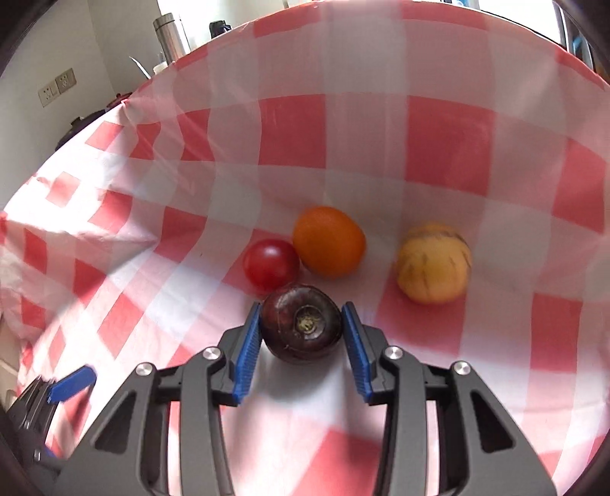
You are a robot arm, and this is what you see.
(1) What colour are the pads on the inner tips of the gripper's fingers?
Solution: Blue
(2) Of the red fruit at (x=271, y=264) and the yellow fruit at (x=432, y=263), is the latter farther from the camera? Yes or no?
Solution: No
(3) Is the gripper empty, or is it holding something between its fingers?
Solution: It is holding a dark round fruit between its fingers.
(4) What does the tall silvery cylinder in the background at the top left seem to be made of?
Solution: It seems to be made of metal.
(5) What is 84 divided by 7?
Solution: Twelve
